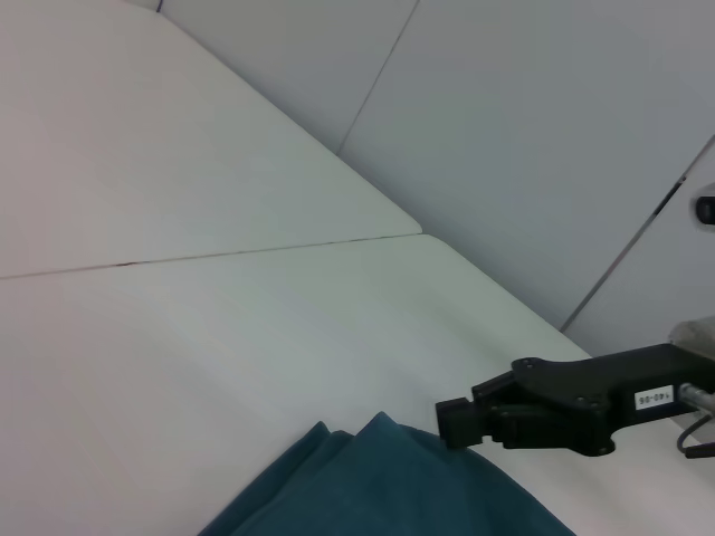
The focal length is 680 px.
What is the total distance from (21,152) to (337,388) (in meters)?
0.300

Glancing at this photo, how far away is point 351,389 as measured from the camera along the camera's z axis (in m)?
0.473

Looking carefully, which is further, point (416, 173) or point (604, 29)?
point (416, 173)

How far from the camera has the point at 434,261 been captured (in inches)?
30.13

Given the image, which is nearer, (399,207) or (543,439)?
(543,439)

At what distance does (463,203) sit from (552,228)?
0.115 metres

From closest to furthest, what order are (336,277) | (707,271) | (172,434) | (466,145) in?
1. (172,434)
2. (336,277)
3. (707,271)
4. (466,145)

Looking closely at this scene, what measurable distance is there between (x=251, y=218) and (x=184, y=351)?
9.07 inches

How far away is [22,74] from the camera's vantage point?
2.105 ft

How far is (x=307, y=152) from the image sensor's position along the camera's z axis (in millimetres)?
871

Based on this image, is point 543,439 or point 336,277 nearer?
point 543,439

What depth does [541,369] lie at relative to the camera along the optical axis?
1.339 ft

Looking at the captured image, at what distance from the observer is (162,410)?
36.9 centimetres

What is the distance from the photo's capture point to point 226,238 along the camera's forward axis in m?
0.568

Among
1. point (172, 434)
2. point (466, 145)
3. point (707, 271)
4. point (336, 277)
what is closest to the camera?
point (172, 434)

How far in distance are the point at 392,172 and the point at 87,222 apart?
491mm

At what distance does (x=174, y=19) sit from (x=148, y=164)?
0.567 meters

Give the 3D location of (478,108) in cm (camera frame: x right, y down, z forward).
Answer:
(15.6, -19.9, 82.8)

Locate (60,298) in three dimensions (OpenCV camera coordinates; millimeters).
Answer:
(-170, 15, 404)

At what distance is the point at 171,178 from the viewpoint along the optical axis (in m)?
0.613

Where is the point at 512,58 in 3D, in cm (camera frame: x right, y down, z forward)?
(18.9, -25.1, 80.1)

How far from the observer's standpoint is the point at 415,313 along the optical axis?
0.628 m

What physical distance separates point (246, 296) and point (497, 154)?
1.426 feet
